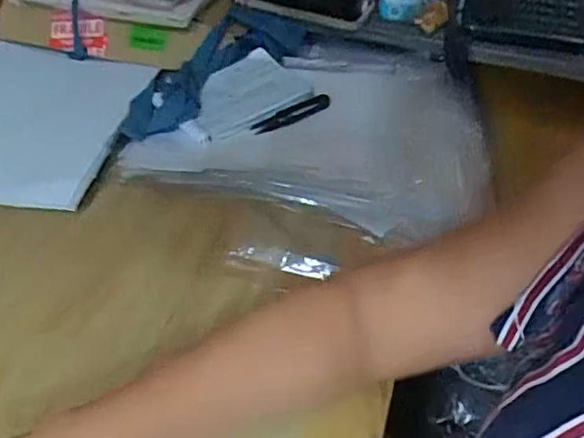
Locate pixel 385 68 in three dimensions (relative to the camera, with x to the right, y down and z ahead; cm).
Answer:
(11.3, -18.3, 70.5)

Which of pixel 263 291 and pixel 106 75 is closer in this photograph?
pixel 263 291

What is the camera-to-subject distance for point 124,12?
723 mm

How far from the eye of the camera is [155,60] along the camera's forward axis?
728 mm

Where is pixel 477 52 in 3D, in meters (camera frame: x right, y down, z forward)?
(0.224, -0.201, 0.697)

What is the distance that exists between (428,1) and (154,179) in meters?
0.417

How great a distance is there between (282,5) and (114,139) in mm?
285

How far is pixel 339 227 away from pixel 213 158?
0.485 ft

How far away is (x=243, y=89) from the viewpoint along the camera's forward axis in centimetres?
67.5

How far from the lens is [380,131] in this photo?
672mm

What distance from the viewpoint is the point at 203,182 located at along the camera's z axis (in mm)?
573

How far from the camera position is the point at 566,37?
0.672 metres

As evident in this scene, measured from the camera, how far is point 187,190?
1.895 feet

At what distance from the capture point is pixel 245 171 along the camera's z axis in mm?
566

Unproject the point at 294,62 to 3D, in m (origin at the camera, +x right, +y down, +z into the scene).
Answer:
(0.003, -0.196, 0.725)

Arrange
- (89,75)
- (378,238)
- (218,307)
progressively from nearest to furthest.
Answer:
1. (218,307)
2. (378,238)
3. (89,75)

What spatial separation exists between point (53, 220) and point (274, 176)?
21.6 centimetres

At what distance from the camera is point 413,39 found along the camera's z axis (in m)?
0.714

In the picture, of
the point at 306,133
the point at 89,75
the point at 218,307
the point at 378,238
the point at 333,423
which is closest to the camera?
the point at 333,423

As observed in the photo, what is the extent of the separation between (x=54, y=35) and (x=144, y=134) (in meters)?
0.249

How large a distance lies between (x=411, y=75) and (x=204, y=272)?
362 mm

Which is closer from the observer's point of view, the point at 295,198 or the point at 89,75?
the point at 295,198

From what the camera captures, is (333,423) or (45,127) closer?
(333,423)
